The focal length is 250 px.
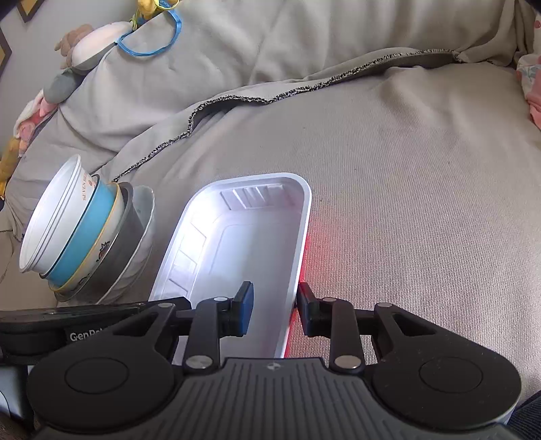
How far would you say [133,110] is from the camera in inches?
19.77

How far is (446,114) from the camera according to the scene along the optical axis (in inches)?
8.77

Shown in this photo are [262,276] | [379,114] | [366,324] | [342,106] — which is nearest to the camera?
[366,324]

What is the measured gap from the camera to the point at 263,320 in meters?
0.152

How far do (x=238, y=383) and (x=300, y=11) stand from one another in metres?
0.525

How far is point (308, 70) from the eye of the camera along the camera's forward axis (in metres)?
0.433

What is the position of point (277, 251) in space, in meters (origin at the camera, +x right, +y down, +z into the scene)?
(0.003, 0.016, 0.179)

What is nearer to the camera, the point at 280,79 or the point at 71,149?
the point at 280,79

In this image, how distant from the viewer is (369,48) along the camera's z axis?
37.6 cm

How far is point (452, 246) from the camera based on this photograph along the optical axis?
0.147 m

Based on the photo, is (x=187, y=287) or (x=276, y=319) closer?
(x=276, y=319)

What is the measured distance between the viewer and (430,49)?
0.309 m

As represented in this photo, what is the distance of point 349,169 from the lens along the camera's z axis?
9.01 inches

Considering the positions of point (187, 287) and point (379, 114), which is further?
point (379, 114)

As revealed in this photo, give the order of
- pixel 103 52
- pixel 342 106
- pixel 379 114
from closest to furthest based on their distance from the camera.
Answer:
pixel 379 114 < pixel 342 106 < pixel 103 52

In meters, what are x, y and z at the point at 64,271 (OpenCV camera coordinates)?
(-0.205, 0.042, 0.184)

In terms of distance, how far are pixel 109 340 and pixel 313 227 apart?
0.169 m

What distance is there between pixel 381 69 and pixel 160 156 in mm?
429

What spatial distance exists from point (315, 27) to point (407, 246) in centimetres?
43.4

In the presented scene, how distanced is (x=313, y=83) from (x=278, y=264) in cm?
37.1

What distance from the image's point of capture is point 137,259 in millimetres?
221

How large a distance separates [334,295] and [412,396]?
4.83 inches

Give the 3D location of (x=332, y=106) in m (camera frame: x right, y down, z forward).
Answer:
(0.081, -0.167, 0.314)
